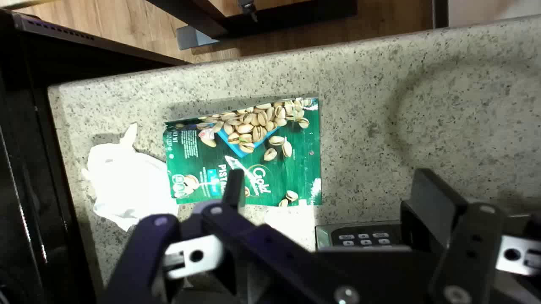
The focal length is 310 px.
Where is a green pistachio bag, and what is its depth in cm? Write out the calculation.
Location: (291, 164)
Edges: (165, 155), (319, 151)
Size in the image = sqrt((319 - 165)^2 + (155 - 151)^2) = 154 px
Physical size ≈ 19.5 cm
Depth = focal length * physical size / size in the image = 310 * 19.5 / 154 = 39.3 cm
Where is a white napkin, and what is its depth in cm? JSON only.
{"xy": [130, 185], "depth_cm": 44.6}
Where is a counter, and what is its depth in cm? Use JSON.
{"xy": [359, 106], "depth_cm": 39.6}
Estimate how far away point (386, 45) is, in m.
0.381
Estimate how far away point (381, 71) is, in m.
0.387
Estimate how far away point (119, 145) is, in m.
0.436
